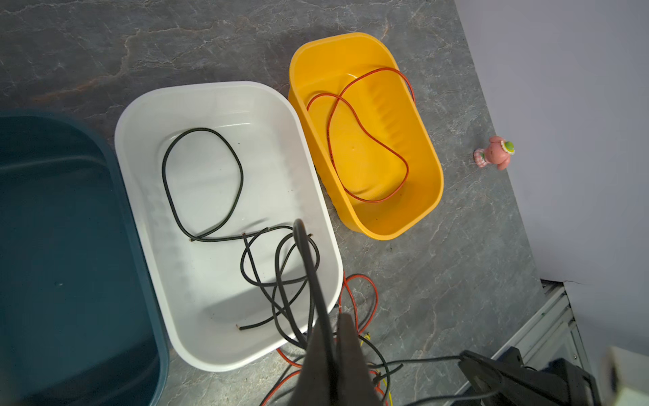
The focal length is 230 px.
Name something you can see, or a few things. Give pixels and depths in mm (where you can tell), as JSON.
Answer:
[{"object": "yellow bin", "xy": [421, 147], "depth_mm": 339}, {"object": "black cable", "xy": [308, 260]}, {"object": "red cable", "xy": [403, 166]}, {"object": "teal bin", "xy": [70, 246], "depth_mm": 215}]

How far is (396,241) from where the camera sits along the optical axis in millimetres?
363

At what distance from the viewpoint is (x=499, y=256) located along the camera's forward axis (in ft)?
1.495

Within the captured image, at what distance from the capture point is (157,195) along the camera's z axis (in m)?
0.230

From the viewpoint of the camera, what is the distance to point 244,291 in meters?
0.266

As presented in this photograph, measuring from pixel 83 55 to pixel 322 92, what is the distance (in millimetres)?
268

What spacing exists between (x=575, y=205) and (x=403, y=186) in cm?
38.6

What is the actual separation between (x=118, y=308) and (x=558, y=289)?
2.635ft

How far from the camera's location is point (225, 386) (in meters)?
0.251

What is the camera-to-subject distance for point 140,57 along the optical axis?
0.260 metres

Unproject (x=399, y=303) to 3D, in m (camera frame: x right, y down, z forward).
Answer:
(0.108, 0.148, 0.350)

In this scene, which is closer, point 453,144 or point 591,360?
point 453,144

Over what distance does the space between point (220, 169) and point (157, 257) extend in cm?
11.3

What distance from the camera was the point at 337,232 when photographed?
32.6 centimetres

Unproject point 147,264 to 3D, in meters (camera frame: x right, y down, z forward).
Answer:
(-0.150, 0.050, 0.188)

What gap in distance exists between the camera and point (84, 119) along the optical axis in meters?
0.234

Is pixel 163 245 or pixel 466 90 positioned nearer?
pixel 163 245

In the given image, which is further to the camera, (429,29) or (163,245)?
(429,29)
